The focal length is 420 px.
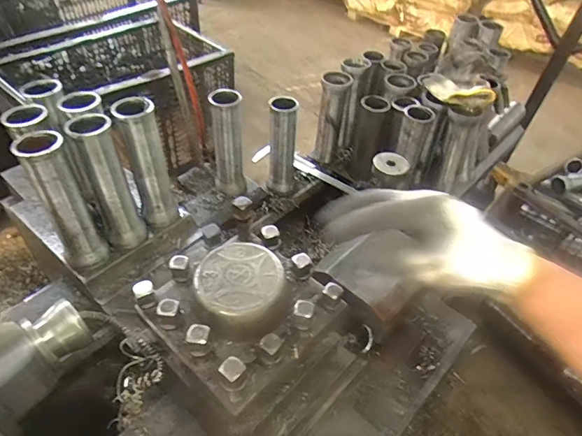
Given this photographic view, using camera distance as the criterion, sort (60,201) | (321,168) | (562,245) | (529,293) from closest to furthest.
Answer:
(529,293), (60,201), (321,168), (562,245)

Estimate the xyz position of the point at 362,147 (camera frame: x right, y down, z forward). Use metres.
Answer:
(0.142, -0.140, 0.844)

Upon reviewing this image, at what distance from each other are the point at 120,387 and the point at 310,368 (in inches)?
8.12

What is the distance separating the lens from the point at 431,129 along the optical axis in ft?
2.453

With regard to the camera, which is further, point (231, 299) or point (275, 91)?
point (275, 91)

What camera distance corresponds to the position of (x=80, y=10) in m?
2.346

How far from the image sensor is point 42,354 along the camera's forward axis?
0.405m

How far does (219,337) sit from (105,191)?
0.286 metres

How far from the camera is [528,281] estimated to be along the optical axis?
33.6 cm

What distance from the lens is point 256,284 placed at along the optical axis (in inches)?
15.03

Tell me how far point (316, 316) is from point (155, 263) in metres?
0.318

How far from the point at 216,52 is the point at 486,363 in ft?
5.175

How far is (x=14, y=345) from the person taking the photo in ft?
1.285

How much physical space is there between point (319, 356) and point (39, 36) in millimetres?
1976

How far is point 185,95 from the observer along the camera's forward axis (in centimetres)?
76.5

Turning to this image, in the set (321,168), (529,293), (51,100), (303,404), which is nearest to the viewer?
(529,293)

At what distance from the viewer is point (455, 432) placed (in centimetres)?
132.6

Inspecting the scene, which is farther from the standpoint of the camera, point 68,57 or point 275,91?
point 275,91

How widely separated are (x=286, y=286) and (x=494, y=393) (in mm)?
1320

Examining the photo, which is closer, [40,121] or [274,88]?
[40,121]

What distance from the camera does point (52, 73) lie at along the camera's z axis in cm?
182.2

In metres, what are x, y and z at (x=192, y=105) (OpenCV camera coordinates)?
(-0.189, -0.216, 0.807)

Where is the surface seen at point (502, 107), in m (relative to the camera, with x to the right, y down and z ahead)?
(0.417, -0.217, 0.834)
